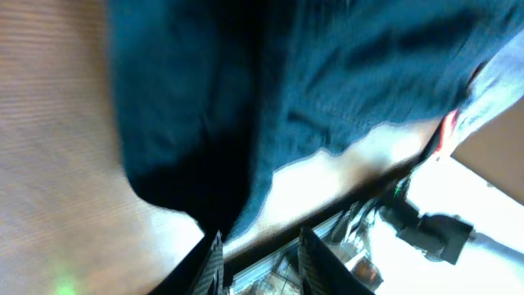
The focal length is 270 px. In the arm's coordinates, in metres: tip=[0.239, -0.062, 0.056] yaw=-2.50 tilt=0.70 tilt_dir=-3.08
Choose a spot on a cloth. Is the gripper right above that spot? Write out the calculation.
Cloth: pixel (255, 82)
Where the gripper would land: (179, 128)
Error right in the picture ≈ 0.046 m
Error up in the picture ≈ 0.011 m
Picture right, in the arm's axes = (cos(yaw), sin(yaw)) = (cos(-2.50), sin(-2.50)) = (-0.801, -0.598)
Picture up, in the arm's axes = (-sin(yaw), cos(yaw)) = (0.598, -0.801)
Move = error right * picture right + error up * picture up = 0.046 * (-0.801, -0.598) + 0.011 * (0.598, -0.801) = (-0.030, -0.036) m
Target = tip + move = (0.239, -0.062) + (-0.030, -0.036) = (0.209, -0.098) m
Length of the move = sqrt((-0.030)^2 + (-0.036)^2) = 0.047 m
Lined up (within 0.02 m)? 0.047 >= 0.02, so no
